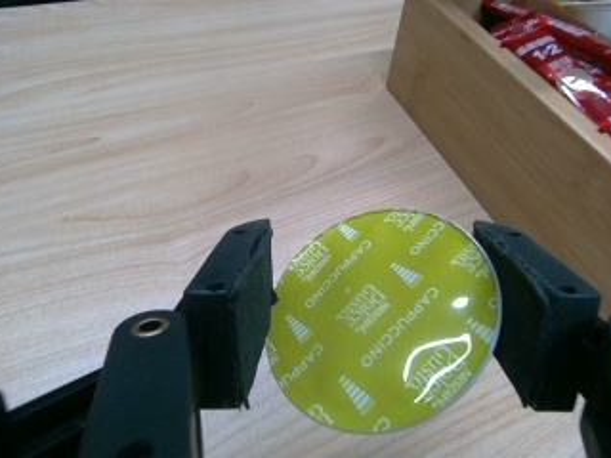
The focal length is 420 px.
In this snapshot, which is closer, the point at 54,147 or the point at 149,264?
the point at 149,264

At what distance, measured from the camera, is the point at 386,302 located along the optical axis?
0.08 meters

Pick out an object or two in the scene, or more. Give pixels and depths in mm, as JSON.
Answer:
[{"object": "bare wooden table", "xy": [100, 144], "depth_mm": 253}, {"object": "yellow-green capsule", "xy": [384, 317], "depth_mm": 80}]

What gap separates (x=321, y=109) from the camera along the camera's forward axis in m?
0.28

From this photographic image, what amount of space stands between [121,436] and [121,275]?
0.558ft

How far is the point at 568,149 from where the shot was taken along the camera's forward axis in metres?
0.17

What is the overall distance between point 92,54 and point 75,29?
0.126 feet

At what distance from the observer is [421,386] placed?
7.1 centimetres

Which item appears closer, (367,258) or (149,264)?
(367,258)

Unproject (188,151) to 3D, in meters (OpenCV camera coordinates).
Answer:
(-0.070, -0.046, 0.253)

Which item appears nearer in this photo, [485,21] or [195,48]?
[485,21]

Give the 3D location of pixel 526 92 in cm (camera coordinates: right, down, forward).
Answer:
(10.3, -6.4, 18.7)

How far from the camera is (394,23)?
366 millimetres

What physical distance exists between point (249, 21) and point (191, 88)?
102 mm

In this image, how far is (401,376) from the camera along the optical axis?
0.07 m

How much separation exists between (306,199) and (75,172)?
0.426 ft

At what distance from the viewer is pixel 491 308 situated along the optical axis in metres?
0.07

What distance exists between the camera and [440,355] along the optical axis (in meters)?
0.07
